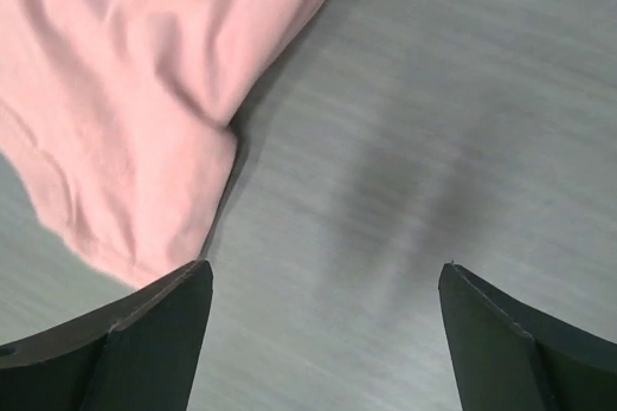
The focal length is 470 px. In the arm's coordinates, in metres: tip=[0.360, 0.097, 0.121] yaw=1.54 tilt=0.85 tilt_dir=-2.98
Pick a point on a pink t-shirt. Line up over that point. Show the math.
Pink t-shirt: at (110, 52)
Going straight down, the gripper lands at: (367, 243)
Error right in the image ≈ -0.130 m
Error up in the image ≈ 0.099 m
Image right, in the arm's axes = (cos(yaw), sin(yaw)) = (cos(1.54), sin(1.54)) = (0.031, 1.000)
Image up, in the arm's axes = (-sin(yaw), cos(yaw)) = (-1.000, 0.031)
Move = error right × image right + error up × image up = -0.130 × (0.031, 1.000) + 0.099 × (-1.000, 0.031) = (-0.103, -0.127) m
Goal = tip + move = (0.360, 0.097) + (-0.103, -0.127) = (0.257, -0.030) m
Distance to move = √((-0.103)² + (-0.127)²) = 0.164 m
Lined up already (within 0.02 m)? 0.164 ≥ 0.02, so no
